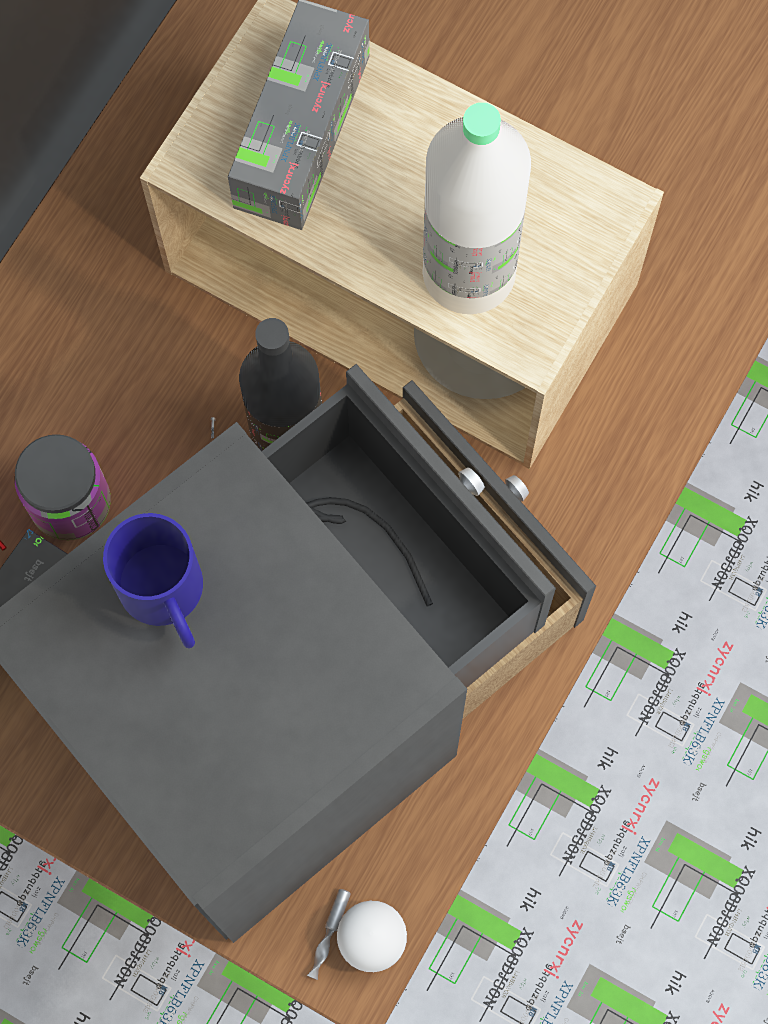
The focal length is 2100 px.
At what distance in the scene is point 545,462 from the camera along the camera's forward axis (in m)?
2.16

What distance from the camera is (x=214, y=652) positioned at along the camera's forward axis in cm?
176.7

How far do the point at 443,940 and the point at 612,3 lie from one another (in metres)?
1.24

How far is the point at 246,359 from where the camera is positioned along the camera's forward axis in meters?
1.99

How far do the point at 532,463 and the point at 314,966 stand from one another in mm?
553

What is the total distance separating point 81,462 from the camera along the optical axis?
205.5cm

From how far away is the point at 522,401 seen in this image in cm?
217.3

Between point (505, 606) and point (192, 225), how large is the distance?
0.57m

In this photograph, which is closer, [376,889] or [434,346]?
[376,889]

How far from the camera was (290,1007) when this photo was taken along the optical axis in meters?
2.77

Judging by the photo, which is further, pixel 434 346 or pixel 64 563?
pixel 434 346

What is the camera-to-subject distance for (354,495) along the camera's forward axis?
6.460ft

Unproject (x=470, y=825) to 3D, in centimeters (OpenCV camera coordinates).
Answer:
(8.5, 30.8, 205.9)

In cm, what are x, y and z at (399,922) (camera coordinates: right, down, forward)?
(1.5, 38.8, 198.3)

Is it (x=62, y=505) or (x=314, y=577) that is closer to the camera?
(x=314, y=577)

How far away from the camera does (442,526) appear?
1.91 metres

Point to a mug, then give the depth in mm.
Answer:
(153,570), 1783 mm

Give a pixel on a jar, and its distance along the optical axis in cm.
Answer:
(62, 487), 204.8 cm

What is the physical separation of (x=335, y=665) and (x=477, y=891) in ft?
3.69
